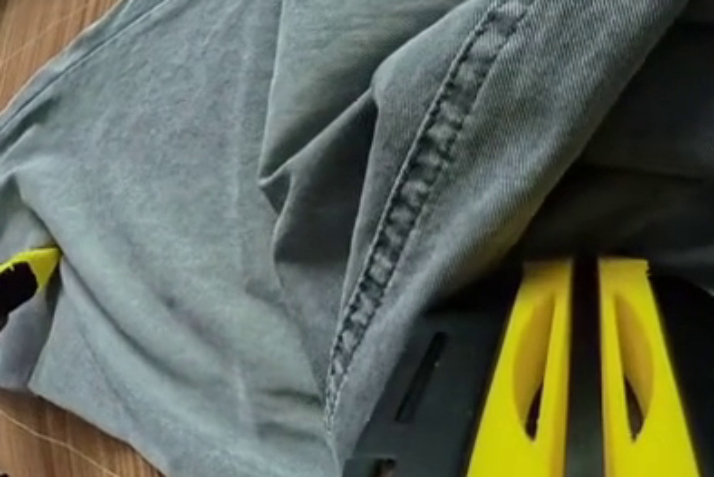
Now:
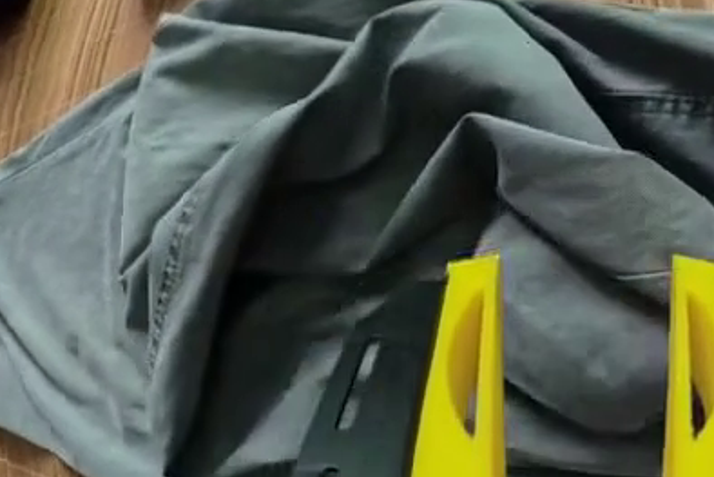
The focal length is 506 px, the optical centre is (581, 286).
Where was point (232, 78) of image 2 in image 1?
out of view
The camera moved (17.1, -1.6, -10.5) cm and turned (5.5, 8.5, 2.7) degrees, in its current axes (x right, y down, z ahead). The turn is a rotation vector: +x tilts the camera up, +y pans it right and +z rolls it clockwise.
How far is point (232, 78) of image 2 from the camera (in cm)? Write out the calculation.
Same point in image 1: out of view, so can't triangulate
Depth by eye ≈ 27.8 cm
